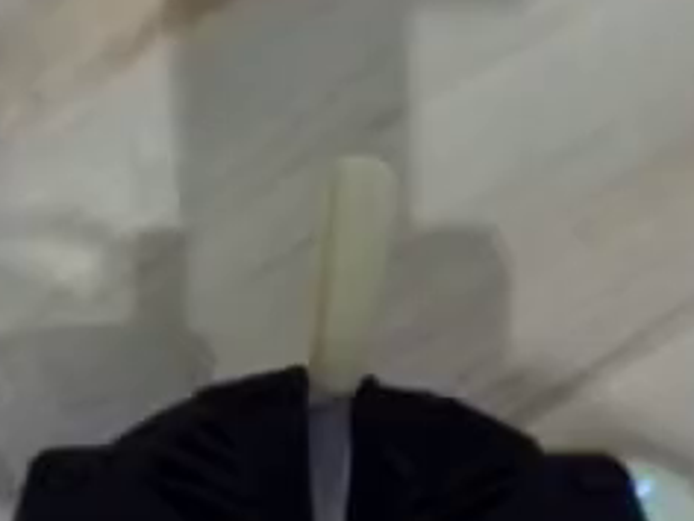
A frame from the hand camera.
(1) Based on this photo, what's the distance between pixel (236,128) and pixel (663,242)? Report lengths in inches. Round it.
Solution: Looks like 5 in.
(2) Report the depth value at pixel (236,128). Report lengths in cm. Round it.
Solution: Its depth is about 28 cm.
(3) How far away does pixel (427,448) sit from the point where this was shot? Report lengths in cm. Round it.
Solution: About 17 cm.
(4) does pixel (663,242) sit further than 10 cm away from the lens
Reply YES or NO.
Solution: YES
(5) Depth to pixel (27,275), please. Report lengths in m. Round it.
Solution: Depth: 0.27 m.
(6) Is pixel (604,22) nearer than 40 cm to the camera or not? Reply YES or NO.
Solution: YES
